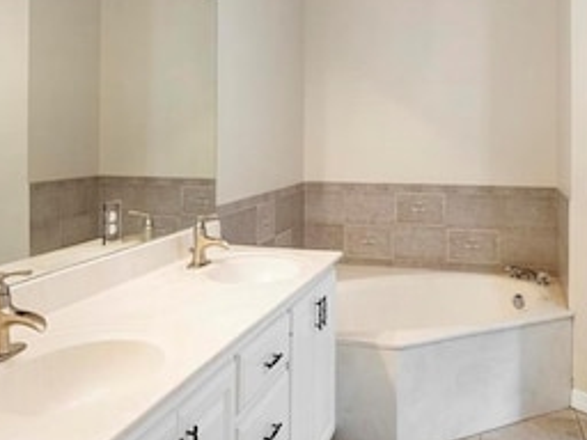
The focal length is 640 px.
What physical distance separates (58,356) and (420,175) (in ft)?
9.26

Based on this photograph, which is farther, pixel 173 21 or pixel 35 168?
pixel 173 21

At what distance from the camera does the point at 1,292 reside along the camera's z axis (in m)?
1.45

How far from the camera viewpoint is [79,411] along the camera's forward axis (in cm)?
116

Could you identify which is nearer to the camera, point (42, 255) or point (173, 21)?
point (42, 255)

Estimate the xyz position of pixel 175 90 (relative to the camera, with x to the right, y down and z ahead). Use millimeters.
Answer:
(-448, -499, 2362)

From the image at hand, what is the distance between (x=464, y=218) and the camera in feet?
12.6

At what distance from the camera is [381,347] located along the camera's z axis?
2789mm

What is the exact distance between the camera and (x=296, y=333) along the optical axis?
2.11 m

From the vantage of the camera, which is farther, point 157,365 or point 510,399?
point 510,399

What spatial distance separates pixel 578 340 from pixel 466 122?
4.38ft

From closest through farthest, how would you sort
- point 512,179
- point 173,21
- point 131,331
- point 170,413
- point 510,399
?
point 170,413, point 131,331, point 173,21, point 510,399, point 512,179

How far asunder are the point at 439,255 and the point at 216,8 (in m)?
2.08

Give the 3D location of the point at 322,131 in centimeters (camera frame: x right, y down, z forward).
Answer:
(18, -58, 401)

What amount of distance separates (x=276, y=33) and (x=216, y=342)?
7.53 feet

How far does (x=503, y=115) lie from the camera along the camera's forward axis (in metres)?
3.71

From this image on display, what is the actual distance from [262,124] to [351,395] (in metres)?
1.35

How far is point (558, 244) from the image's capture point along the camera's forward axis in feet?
12.0

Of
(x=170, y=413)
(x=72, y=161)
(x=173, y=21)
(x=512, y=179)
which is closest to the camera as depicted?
(x=170, y=413)

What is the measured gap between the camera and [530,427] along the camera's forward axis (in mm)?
3063

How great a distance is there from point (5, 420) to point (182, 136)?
1451mm

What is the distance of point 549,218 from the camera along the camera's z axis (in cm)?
374

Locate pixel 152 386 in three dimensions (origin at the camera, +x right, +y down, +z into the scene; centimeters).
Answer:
(-27, 31, 127)
